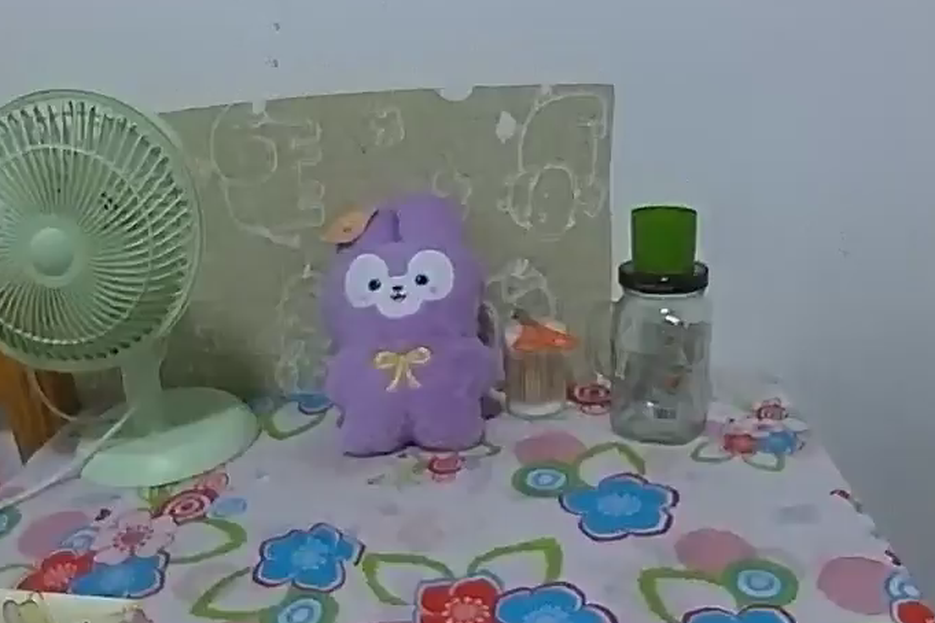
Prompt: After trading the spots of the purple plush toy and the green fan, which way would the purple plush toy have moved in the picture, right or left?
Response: Left

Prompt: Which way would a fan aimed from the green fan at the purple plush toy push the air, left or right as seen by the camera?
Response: Right

